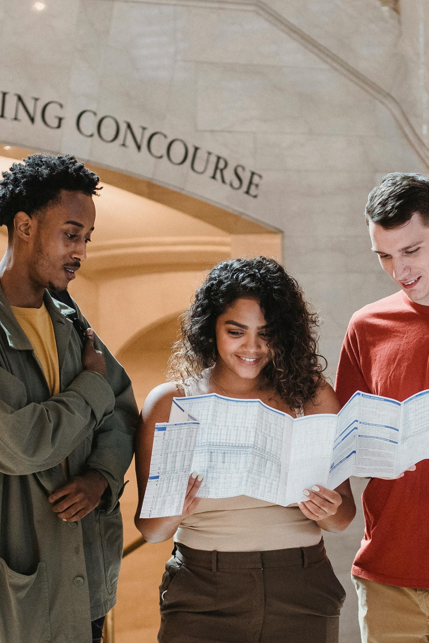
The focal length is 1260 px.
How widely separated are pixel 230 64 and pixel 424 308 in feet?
14.1

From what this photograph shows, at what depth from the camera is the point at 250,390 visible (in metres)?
3.05

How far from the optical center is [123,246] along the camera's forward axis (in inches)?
390

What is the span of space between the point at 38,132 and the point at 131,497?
478 centimetres

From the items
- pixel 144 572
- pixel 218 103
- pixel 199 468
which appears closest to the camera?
pixel 199 468

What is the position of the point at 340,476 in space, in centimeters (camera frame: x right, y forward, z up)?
(29, 284, -35)

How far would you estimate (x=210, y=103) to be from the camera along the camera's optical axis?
7.15 metres

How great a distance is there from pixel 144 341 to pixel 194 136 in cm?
384

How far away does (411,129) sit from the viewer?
309 inches

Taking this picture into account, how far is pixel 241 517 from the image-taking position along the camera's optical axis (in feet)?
9.61

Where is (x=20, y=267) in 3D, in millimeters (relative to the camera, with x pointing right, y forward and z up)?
(-462, 3062, 127)

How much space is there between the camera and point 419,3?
26.4 ft

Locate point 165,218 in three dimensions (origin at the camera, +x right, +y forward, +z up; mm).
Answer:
(-344, 9079, 729)

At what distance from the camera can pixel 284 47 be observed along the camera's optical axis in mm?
7347

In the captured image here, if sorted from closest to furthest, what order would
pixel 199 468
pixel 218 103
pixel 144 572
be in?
1. pixel 199 468
2. pixel 218 103
3. pixel 144 572

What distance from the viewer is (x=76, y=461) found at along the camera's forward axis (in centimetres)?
305

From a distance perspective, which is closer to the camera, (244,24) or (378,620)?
(378,620)

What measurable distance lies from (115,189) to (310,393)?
554cm

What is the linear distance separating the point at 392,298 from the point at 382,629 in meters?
0.87

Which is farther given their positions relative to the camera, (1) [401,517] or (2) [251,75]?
(2) [251,75]

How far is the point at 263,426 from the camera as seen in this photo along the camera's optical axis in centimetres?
278

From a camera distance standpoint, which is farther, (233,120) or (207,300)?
(233,120)

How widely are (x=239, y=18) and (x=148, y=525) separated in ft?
15.8
